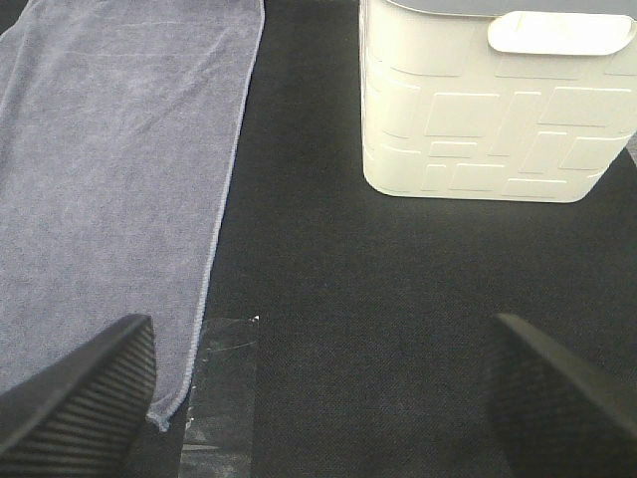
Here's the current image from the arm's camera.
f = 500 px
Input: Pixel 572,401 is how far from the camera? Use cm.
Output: 8.5 centimetres
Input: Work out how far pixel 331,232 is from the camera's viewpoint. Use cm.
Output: 41.5 centimetres
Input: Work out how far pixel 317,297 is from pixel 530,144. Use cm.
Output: 19.3 centimetres
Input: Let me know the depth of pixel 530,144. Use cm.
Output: 36.6 centimetres
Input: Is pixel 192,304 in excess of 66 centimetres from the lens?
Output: No
